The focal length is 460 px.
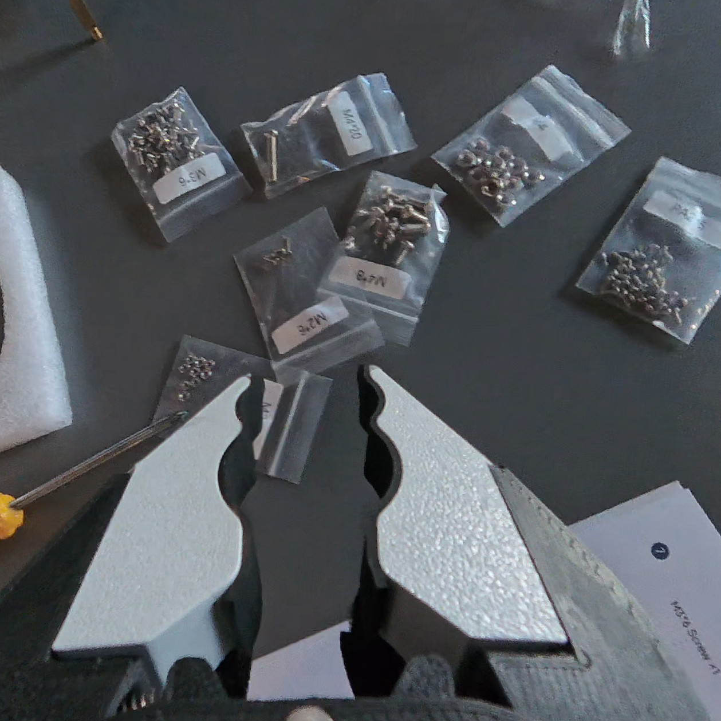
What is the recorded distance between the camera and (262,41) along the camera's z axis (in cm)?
21.9

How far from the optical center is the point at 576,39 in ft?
0.689

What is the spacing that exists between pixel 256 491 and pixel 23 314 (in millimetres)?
115

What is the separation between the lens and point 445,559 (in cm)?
7.3

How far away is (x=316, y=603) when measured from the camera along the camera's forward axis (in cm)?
14.9

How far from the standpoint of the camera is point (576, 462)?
0.160 m

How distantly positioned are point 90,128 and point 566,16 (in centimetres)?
20.5

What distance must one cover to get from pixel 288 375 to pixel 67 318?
0.099 meters

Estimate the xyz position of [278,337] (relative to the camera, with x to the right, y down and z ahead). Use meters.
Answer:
(-0.032, -0.007, 0.176)

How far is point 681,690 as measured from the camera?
5.7cm

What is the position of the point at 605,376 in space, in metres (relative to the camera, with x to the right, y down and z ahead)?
(0.083, 0.008, 0.169)

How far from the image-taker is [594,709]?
0.054 m

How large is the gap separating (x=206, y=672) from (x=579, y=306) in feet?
0.550

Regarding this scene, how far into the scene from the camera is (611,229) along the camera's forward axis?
0.185 m

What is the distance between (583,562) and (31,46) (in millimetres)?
304

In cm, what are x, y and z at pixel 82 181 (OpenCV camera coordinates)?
(-12.3, -7.7, 20.3)

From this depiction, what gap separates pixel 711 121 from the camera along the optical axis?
0.644 ft

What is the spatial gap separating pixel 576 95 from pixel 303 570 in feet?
0.680
